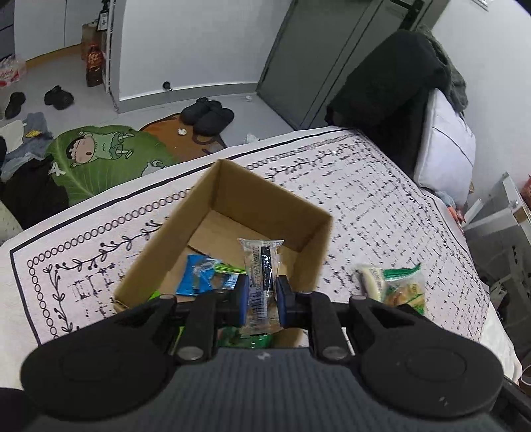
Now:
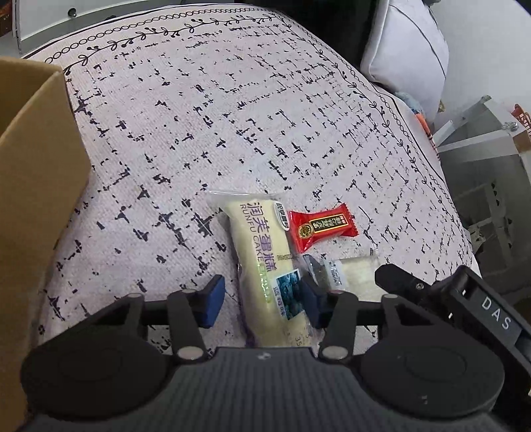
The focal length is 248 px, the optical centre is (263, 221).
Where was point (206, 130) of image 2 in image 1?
[345, 232]
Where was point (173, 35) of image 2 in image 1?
[313, 165]
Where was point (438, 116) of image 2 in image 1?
[469, 197]
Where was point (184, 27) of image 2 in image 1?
[316, 158]
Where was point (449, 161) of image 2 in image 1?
[474, 235]
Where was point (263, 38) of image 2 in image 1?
[357, 164]
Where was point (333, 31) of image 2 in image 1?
[396, 151]
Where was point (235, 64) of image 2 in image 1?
[350, 190]
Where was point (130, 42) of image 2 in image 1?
[294, 169]
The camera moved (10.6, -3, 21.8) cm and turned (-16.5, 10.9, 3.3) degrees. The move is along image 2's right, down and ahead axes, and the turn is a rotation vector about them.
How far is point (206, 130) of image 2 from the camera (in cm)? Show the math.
Same point in image 1: (345, 232)
Lens distortion: too large to triangulate
Depth by eye ≈ 19.3 cm
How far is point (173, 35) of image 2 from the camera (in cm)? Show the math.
Same point in image 1: (313, 165)
Lens distortion: too large to triangulate
Depth by eye ≈ 21.3 cm
